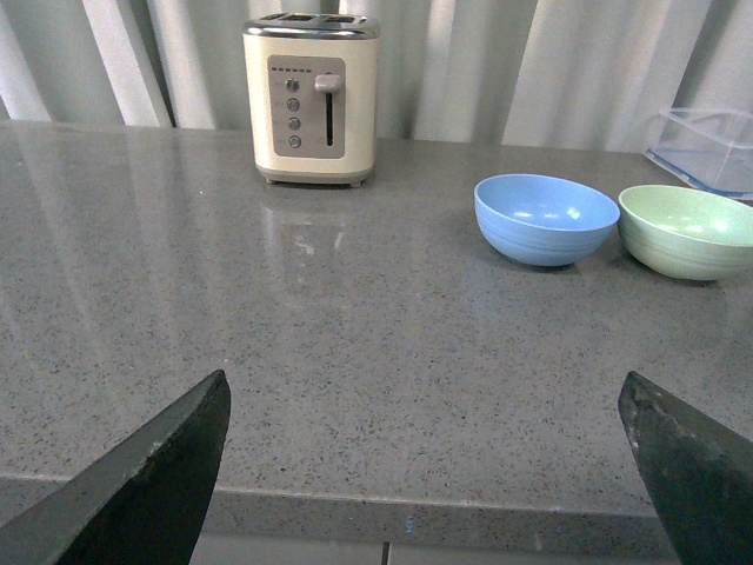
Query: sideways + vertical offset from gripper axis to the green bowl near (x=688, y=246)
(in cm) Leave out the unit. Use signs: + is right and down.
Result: 25.1, 9.3
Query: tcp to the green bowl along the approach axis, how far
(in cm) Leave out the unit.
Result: 27.5
